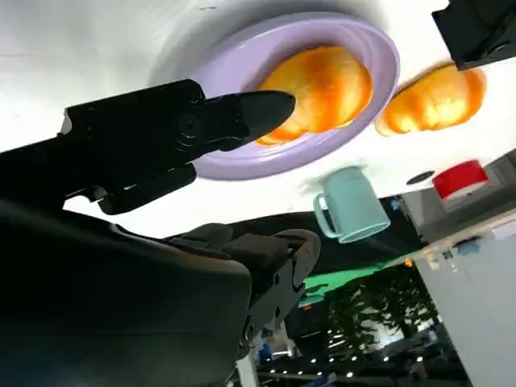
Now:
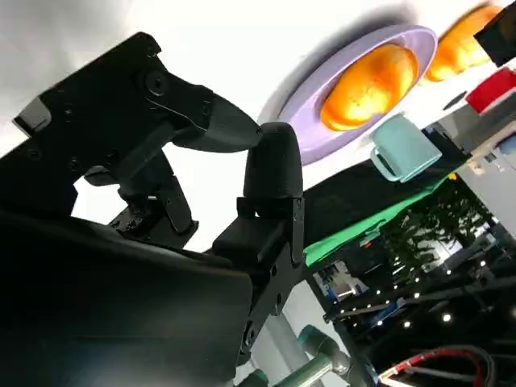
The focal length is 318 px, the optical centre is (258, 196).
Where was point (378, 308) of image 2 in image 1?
[308, 377]
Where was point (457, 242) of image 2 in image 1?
[400, 330]
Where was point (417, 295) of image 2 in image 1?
[350, 374]
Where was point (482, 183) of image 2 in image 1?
[435, 278]
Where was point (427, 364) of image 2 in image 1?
out of view
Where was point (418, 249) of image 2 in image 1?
[361, 327]
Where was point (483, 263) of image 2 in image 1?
[420, 358]
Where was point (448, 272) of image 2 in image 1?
[385, 358]
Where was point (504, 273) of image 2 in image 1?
[437, 375]
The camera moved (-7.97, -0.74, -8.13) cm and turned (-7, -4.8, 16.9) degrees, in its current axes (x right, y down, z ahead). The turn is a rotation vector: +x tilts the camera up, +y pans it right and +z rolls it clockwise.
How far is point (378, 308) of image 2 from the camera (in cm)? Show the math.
Match in image 1: (308, 377)
Lens distortion: small
Without the rotation = (308, 377) rotated by (7, 4.8, -16.9) degrees = (375, 308)
Disparity in x = 375 - 378 = -3 px, too small to triangulate
Depth by eye: about 486.0 cm
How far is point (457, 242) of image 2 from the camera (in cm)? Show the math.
Match in image 1: (400, 330)
Lens distortion: small
Without the rotation = (400, 330) rotated by (7, 4.8, -16.9) degrees = (455, 241)
Disparity in x = 455 - 457 = -2 px, too small to triangulate
Depth by eye: about 404.2 cm
